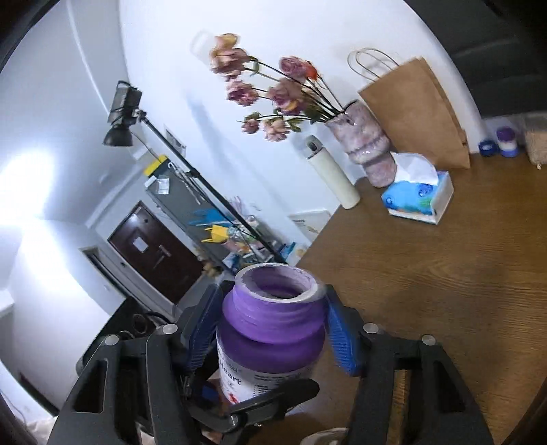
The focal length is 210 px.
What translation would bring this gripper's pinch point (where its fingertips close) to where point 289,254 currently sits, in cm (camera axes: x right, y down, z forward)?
(15.5, 14.1, 160.3)

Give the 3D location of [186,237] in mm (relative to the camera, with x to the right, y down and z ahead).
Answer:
(-1697, 103, 4033)

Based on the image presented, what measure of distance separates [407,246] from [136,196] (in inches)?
174.58

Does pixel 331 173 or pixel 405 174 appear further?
pixel 331 173

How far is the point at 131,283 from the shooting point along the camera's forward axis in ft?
10.356

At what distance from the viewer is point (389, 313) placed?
26.4 centimetres

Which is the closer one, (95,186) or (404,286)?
(404,286)

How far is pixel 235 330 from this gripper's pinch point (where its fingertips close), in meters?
0.043

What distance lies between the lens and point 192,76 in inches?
32.16

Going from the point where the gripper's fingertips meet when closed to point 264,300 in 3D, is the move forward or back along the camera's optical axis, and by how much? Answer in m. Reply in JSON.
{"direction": "back", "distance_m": 0.042}

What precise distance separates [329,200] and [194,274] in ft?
12.169

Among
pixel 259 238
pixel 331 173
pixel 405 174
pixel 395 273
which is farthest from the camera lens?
pixel 259 238

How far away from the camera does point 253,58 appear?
30.5 centimetres

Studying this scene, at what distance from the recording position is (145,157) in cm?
279.6

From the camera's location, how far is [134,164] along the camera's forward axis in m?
3.316

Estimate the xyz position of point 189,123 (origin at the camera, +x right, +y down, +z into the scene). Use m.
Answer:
(-0.578, -0.782, 1.283)

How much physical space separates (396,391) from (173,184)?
2.865m

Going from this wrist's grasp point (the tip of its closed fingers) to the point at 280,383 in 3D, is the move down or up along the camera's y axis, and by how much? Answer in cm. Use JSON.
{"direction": "down", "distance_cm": 3.8}

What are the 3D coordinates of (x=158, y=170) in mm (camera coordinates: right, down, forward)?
(-1493, -823, 2443)

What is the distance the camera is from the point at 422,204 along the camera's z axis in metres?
0.299

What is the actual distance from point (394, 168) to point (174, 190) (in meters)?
2.610

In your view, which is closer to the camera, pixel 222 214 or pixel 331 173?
pixel 331 173

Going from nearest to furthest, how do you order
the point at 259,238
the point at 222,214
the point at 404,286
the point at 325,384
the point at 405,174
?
1. the point at 325,384
2. the point at 404,286
3. the point at 405,174
4. the point at 259,238
5. the point at 222,214

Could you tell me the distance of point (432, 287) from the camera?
9.14 inches

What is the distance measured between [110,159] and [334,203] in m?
3.636

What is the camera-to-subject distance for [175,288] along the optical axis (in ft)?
12.661

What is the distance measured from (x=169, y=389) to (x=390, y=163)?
60.9cm
